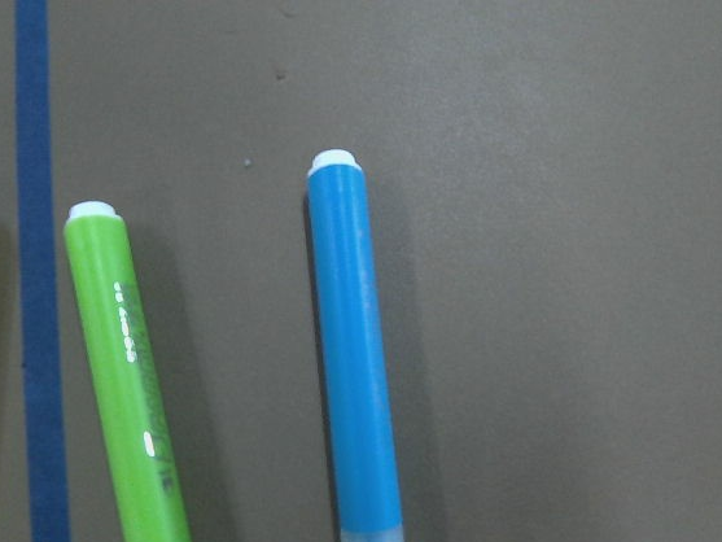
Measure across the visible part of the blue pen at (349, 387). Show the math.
Real span ≈ 1.4 cm
Edges: (327, 390), (385, 384)
Apparent span = √((385 − 327)² + (390 − 384)²) = 58 px
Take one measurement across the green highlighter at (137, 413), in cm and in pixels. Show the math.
Real span ≈ 1.5 cm
Edges: (101, 421), (162, 408)
Apparent span = √((162 − 101)² + (421 − 408)²) = 62 px
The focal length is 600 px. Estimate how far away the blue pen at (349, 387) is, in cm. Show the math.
Distance from the camera = focal length × real span ÷ apparent span = 600 × 1.4 ÷ 58 = 14.5 cm
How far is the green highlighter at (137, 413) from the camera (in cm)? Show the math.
Distance from the camera = focal length × real span ÷ apparent span = 600 × 1.5 ÷ 62 = 14.5 cm
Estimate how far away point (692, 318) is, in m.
0.160
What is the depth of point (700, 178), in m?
0.168
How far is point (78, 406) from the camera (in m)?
0.157
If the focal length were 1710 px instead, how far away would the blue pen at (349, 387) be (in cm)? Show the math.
Distance from the camera = focal length × real span ÷ apparent span = 1710 × 1.4 ÷ 58 = 41.3 cm
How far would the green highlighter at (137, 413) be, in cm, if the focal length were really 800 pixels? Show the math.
Distance from the camera = focal length × real span ÷ apparent span = 800 × 1.5 ÷ 62 = 19.4 cm
